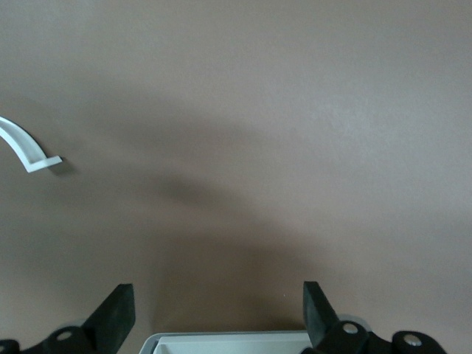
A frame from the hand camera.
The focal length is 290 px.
Prompt: distance gripper fingertips→the shallow white tray-like drawer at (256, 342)?
Response: 22.5 centimeters

